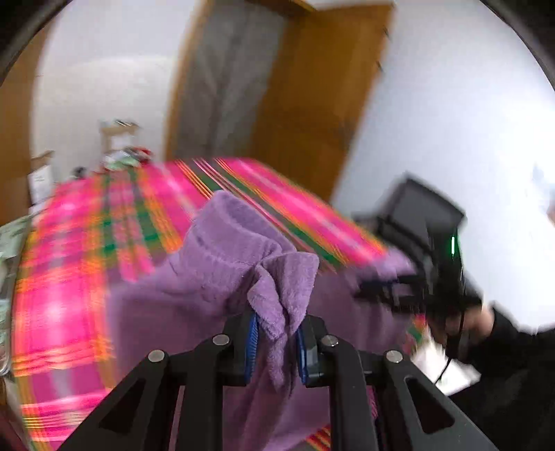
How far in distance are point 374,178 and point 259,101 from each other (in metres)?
1.225

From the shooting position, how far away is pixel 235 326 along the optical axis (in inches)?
3.56

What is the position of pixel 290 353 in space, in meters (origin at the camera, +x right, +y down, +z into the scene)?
(0.008, 0.057, 0.100)

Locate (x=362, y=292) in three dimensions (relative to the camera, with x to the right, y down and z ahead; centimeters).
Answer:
(11.5, 6.5, 26.3)

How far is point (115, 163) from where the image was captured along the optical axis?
0.811 m

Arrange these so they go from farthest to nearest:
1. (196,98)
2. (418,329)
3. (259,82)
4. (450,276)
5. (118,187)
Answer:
(259,82) > (196,98) > (118,187) > (418,329) > (450,276)

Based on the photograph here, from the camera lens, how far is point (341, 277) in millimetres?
330

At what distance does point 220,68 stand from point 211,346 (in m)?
1.848

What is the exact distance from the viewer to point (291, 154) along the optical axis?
140.7cm

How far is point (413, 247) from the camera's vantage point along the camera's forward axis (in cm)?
104.0

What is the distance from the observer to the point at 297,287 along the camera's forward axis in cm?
11.0

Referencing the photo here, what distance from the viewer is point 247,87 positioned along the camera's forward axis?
4.740 ft

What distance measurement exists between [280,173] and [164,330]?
4.931 ft

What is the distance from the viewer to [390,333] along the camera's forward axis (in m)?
0.264

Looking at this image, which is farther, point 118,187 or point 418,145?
point 418,145

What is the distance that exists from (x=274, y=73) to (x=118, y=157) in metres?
1.382

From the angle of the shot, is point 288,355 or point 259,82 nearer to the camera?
point 288,355

